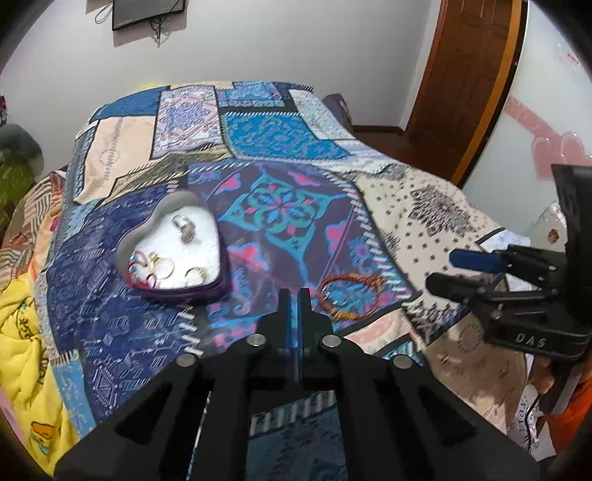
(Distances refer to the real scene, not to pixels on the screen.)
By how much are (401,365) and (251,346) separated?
5.2cm

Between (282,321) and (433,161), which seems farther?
(433,161)

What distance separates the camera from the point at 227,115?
19.60 inches

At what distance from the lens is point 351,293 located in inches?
8.21

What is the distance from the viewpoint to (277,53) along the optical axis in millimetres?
1036

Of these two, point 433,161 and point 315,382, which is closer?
point 315,382

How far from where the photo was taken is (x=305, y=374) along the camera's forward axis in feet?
0.212

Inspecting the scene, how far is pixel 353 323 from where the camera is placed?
0.185 meters

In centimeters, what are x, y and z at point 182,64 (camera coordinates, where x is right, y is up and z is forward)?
(-63.0, 95.7, 85.2)

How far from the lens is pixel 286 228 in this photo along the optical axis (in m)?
0.218

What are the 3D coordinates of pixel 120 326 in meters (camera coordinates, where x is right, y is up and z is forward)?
(-0.150, -0.075, 0.139)

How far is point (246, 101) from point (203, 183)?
0.447 meters

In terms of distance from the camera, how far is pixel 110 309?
5.64 inches

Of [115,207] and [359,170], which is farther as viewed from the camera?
[359,170]

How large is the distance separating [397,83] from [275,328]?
7.101 ft

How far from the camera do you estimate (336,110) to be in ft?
4.360

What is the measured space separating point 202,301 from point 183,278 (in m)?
0.025
